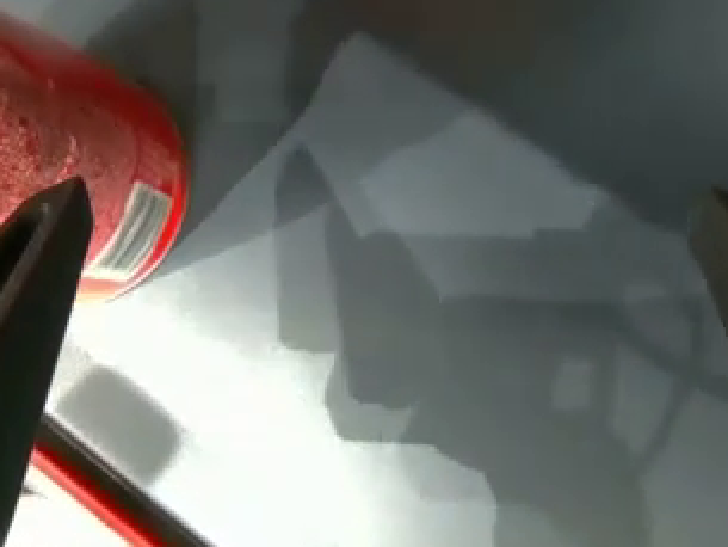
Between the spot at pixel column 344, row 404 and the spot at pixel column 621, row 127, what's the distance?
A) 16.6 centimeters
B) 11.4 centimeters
B)
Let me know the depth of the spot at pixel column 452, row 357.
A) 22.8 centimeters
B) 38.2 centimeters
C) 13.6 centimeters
A)
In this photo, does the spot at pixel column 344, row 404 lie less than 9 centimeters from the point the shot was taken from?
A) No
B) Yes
A)
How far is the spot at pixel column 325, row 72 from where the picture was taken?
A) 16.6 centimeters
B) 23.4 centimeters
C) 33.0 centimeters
B)
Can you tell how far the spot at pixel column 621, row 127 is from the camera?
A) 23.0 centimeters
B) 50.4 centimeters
A)
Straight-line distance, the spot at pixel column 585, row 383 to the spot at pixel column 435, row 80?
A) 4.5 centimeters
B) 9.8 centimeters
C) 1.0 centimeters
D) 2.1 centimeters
B)
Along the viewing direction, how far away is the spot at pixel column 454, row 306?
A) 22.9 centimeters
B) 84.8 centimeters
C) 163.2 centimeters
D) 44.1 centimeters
A)
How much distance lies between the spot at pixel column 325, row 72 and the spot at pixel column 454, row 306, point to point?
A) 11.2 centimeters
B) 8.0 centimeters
B)
